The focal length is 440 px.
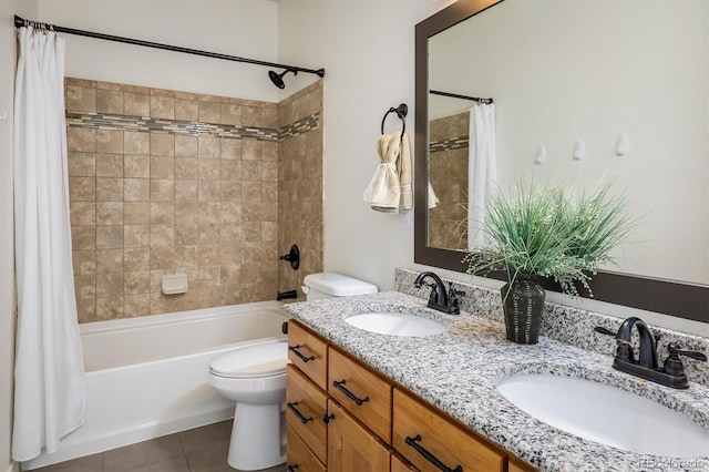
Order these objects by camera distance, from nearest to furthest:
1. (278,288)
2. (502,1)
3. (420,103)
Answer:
(502,1)
(420,103)
(278,288)

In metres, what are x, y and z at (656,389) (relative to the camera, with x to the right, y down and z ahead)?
(0.63, 0.32, 0.93)

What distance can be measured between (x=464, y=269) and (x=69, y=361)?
6.48ft

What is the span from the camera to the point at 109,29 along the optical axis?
2830mm

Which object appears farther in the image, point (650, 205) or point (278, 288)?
point (278, 288)

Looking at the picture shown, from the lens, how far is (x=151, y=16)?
295 cm

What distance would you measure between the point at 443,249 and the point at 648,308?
78cm

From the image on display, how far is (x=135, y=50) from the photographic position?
2.91 meters

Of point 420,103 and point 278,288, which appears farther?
point 278,288

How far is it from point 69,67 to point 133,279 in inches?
54.7

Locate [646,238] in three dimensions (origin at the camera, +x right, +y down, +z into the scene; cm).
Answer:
(75, 1, 114)

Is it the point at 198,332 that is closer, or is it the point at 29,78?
the point at 29,78

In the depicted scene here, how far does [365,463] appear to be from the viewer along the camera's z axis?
47.6 inches

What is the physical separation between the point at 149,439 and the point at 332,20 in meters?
2.58

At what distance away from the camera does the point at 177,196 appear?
308 cm

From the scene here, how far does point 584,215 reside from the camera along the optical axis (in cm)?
121

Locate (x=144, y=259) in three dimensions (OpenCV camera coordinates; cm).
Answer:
(-142, 16, 299)

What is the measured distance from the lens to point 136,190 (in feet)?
9.67

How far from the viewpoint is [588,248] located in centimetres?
121

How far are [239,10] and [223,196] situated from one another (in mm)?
1379

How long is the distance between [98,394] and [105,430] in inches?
7.9

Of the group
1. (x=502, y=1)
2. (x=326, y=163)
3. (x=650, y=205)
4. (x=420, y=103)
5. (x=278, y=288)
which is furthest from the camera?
(x=278, y=288)

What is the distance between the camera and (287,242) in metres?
3.29
